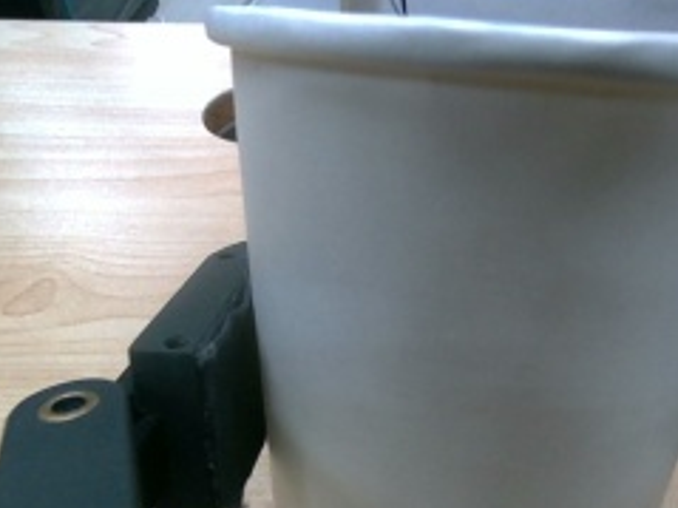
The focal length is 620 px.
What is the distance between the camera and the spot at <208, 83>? Approx. 10.8 inches.
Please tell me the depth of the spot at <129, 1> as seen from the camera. Approx. 72.1 inches.
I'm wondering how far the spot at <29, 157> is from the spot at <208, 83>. Approx. 3.0 inches.
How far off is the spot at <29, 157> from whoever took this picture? Approx. 9.3 inches.
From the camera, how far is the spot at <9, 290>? Approx. 7.3 inches.
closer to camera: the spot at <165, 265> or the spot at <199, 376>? The spot at <199, 376>.
